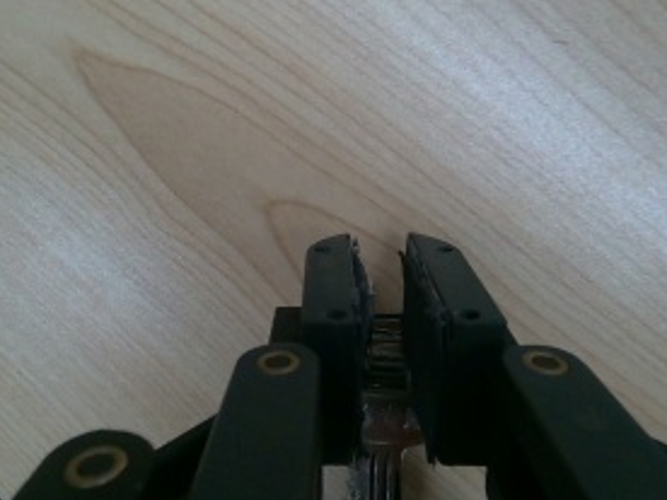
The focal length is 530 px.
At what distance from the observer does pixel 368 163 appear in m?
0.115

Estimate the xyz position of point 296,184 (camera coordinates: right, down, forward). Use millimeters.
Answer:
(-8, -15, 118)

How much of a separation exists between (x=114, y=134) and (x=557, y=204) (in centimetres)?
10.0

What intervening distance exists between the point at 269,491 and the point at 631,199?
9.7 cm

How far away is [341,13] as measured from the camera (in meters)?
0.113

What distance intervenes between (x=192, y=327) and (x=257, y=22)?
0.071 metres

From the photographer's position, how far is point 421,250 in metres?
0.090

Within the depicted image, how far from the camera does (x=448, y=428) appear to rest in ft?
0.250

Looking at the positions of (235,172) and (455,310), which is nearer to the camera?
(455,310)

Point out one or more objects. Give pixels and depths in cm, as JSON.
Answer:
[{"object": "key", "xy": [378, 467], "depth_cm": 9.3}]

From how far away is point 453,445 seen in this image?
0.252 feet

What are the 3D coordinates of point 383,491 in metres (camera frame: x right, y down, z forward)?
(0.009, 0.043, 0.094)

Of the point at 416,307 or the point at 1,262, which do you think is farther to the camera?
the point at 1,262

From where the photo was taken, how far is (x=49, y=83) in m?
0.123

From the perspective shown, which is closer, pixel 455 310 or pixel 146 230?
pixel 455 310

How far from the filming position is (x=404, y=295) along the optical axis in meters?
0.094

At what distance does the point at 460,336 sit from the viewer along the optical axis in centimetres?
7.2

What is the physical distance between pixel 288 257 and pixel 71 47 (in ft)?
0.231
